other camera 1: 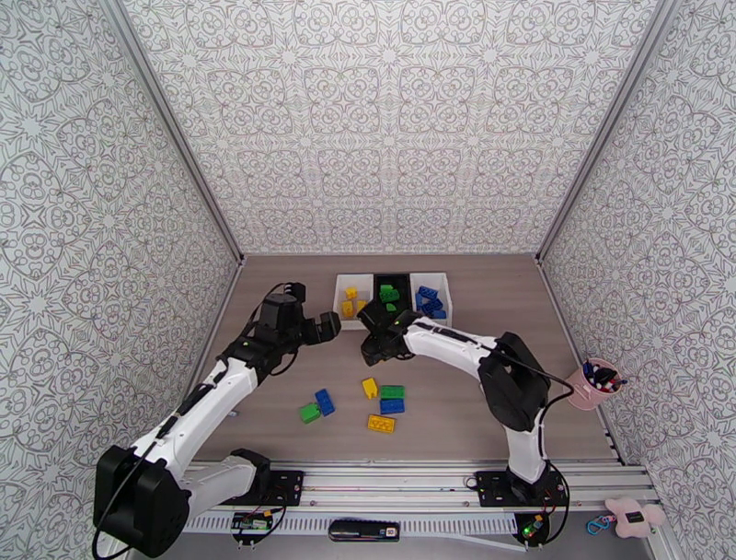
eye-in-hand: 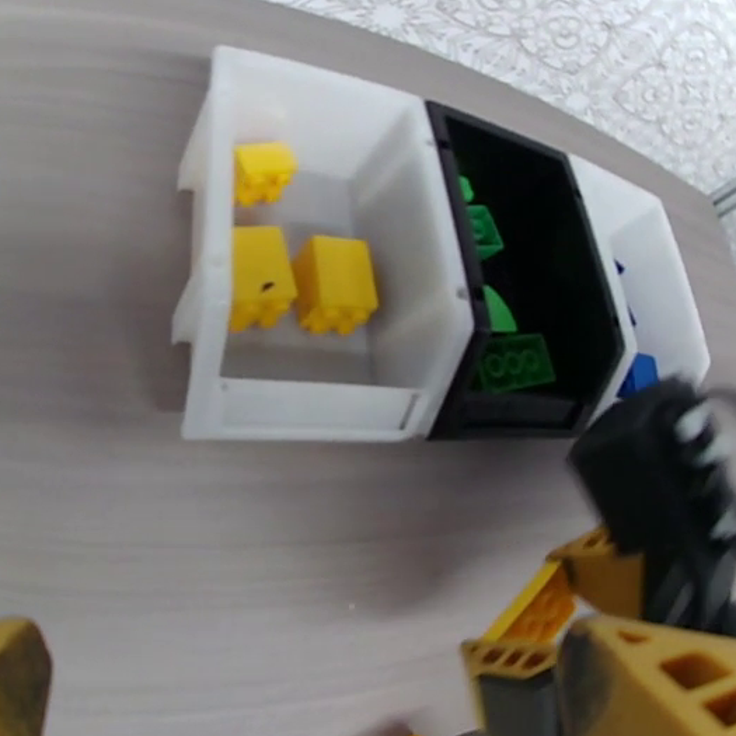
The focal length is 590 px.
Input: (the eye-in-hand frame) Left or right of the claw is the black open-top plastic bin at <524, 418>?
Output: Right.
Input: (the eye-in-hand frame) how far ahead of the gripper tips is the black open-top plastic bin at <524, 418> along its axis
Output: Around 20.3 centimeters.
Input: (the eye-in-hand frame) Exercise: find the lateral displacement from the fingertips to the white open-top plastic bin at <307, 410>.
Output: Right by 0.6 centimeters.
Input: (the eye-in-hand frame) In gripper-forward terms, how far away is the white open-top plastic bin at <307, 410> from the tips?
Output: Around 16.4 centimeters.
